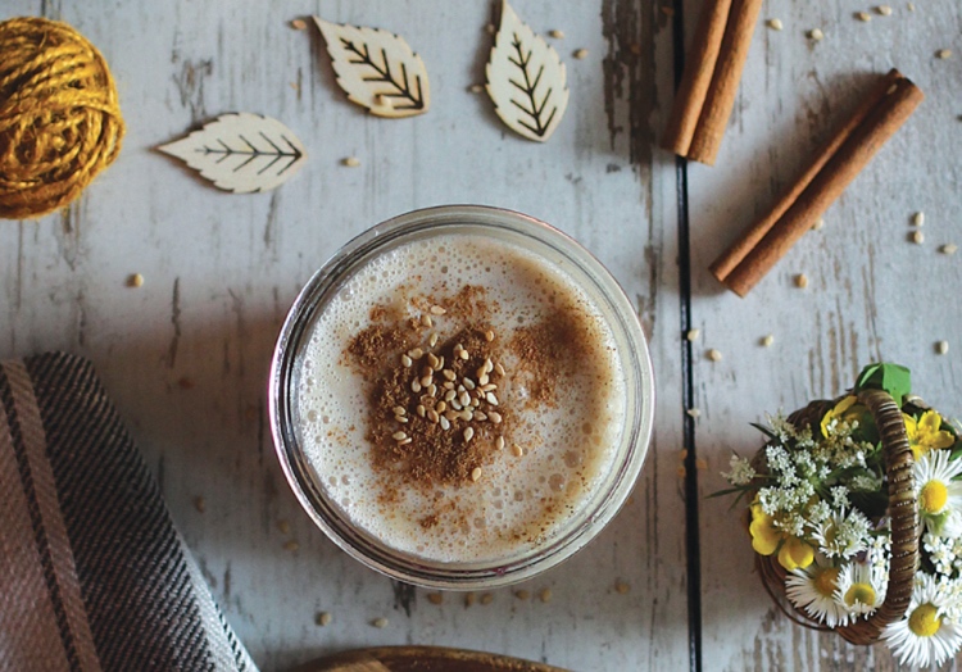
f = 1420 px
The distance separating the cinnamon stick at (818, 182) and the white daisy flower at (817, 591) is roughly 0.108m.
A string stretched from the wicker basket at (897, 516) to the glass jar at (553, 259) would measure 0.102m.
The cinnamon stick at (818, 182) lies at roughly 0.375m from the camera.
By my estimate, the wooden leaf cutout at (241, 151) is 0.378m from the camera.
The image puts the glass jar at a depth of 0.352m.
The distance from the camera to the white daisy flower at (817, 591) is 0.339m.
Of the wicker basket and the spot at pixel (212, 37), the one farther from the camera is the spot at pixel (212, 37).
